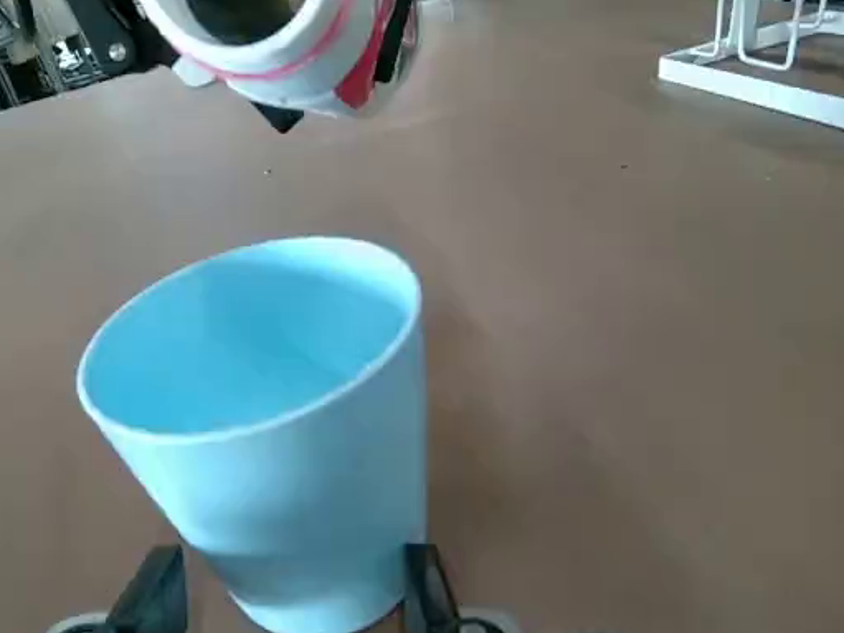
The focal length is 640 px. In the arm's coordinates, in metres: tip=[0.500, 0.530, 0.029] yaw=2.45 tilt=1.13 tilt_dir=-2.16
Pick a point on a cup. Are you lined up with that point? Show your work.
Cup: pixel (273, 438)
Where the gripper would land, going straight down: (320, 625)
Gap right in the image: about 0.010 m (as if seen from straight overhead; perspective puts the point's pixel left of the landing spot)
Gap up in the image: about -0.017 m (as if seen from straight overhead; perspective puts the point's pixel above the landing spot)
Image right, in the arm's axes = (cos(yaw), sin(yaw)) = (cos(2.45), sin(2.45)) = (-0.770, 0.638)
Image up, in the arm's axes = (-sin(yaw), cos(yaw)) = (-0.638, -0.770)
Move = gap right * image right + gap up * image up = 0.010 * (-0.770, 0.638) + (-0.017) * (-0.638, -0.770) = (0.003, 0.019) m
Goal = tip + move = (0.500, 0.530) + (0.003, 0.019) = (0.503, 0.549) m
Distance to move = sqrt(0.003^2 + 0.019^2) = 0.019 m
Lined up (within 0.02 m)? 0.019 < 0.02, so yes
